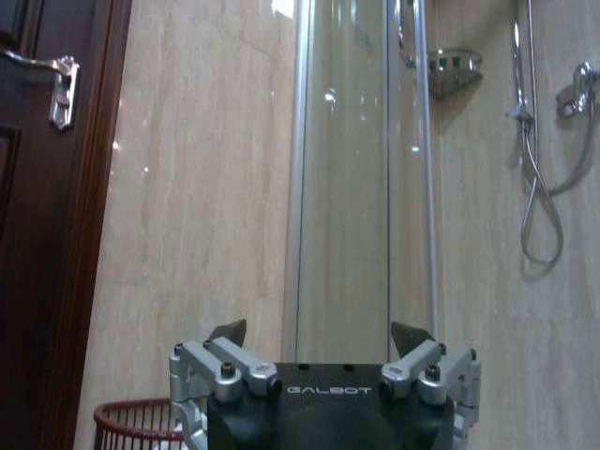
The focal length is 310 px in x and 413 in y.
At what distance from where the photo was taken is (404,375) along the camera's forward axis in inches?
4.98

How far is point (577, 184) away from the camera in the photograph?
1108mm

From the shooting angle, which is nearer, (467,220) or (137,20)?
(137,20)

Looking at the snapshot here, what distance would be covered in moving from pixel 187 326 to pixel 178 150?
1.216 ft

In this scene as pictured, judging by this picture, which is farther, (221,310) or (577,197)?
(577,197)

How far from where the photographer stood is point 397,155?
738mm

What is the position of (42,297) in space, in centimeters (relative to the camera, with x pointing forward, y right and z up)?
(74.0, -64.2, -12.9)

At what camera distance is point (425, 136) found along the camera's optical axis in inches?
27.54

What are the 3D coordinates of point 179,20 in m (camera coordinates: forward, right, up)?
(0.913, -0.377, 0.467)

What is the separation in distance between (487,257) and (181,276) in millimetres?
1230

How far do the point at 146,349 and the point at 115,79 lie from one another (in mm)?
524

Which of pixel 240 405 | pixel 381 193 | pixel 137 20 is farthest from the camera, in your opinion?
pixel 137 20

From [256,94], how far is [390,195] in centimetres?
55.2

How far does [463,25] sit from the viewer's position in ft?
5.103

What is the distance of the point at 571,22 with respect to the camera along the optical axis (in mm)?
1177

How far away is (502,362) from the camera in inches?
47.94

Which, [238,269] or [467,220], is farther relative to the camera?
[467,220]

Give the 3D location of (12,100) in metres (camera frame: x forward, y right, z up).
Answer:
(0.754, -0.724, 0.235)

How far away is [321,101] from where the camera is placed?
3.742 feet

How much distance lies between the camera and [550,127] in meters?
1.195

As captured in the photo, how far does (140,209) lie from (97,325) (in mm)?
232

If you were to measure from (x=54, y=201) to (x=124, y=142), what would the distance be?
0.205 m

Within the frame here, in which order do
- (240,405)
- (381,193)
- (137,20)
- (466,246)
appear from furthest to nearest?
1. (466,246)
2. (137,20)
3. (381,193)
4. (240,405)
